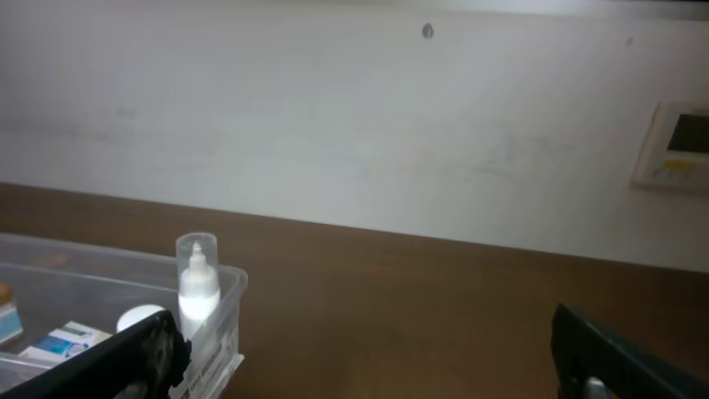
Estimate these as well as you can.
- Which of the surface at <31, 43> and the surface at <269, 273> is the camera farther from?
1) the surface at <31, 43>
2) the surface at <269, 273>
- 1) the surface at <31, 43>
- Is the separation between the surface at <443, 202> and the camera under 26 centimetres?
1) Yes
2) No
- 2) No
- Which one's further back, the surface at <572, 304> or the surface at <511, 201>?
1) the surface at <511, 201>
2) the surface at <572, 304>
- 1) the surface at <511, 201>
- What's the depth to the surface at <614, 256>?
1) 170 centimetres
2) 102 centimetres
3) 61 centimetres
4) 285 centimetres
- 3) 61 centimetres
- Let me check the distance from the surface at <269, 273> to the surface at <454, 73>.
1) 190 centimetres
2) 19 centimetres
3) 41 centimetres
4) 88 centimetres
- 3) 41 centimetres
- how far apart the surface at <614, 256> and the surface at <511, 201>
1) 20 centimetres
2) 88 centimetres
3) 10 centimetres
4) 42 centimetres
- 1) 20 centimetres
